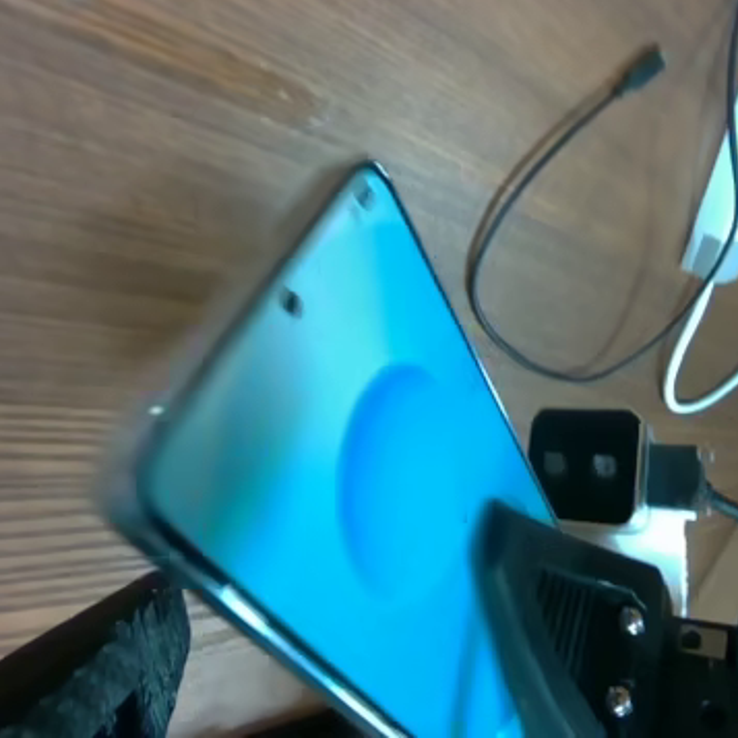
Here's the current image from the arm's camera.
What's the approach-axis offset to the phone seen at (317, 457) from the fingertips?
9 mm
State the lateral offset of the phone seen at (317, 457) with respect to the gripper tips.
20 mm to the left
